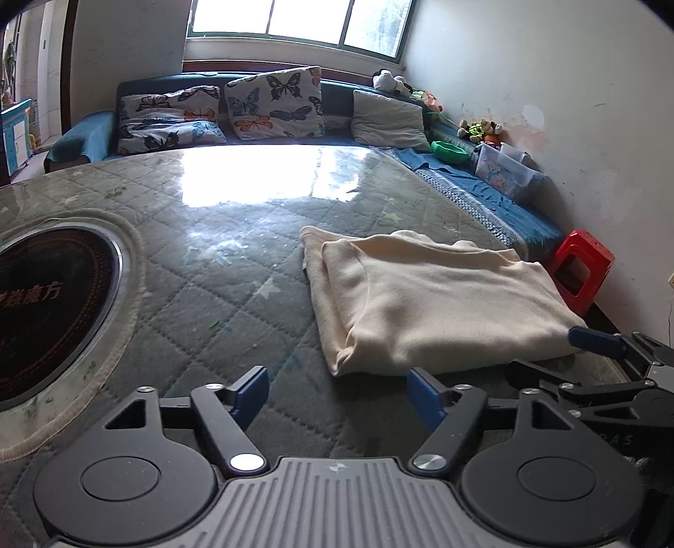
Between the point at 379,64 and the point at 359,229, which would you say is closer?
the point at 359,229

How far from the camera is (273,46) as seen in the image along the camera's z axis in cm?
184.7

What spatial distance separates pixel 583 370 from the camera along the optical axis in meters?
0.245

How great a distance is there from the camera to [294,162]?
46.8 centimetres

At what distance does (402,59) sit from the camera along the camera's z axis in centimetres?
231.3

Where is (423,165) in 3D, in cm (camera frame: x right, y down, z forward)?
(49.9, -75.8, 163.8)

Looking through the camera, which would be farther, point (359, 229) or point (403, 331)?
point (359, 229)

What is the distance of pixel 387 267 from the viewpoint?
10.14 inches

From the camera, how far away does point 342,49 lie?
2115 mm

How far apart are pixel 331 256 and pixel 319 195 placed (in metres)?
0.161

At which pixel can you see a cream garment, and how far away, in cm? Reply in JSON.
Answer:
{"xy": [424, 295], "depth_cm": 23.6}

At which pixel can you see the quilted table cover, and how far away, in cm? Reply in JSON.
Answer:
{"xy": [218, 287], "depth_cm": 23.0}

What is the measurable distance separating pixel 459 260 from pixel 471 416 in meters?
0.241

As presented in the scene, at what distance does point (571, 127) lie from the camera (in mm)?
1258

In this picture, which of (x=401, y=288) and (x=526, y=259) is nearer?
(x=401, y=288)

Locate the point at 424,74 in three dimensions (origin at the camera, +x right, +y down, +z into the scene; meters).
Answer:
(0.776, -1.971, 2.172)

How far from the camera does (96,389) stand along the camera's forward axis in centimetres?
14.1

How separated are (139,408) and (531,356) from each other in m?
0.269

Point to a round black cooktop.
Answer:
[46, 302]

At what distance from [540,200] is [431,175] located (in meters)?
0.772
